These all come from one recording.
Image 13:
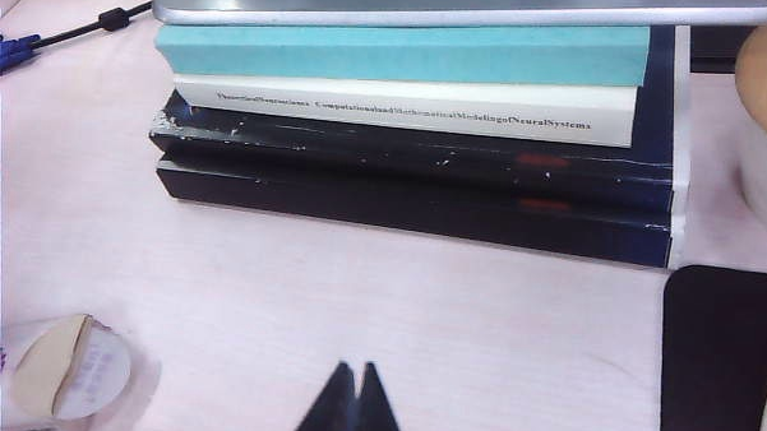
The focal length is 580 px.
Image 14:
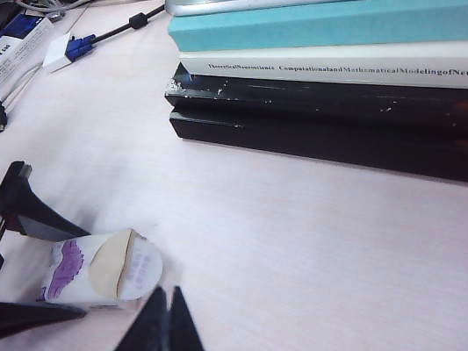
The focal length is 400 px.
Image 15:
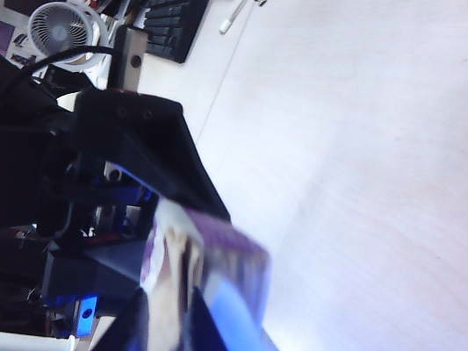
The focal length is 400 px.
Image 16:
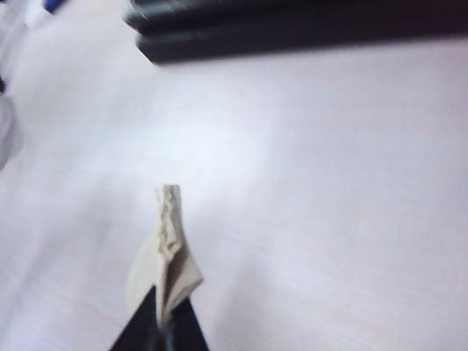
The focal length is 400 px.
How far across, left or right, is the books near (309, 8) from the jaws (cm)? 6.4 right
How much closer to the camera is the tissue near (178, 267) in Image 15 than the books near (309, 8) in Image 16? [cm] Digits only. 12.5
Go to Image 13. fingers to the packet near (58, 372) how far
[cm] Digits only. 24.9
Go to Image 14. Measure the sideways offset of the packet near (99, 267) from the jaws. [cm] 7.2 left
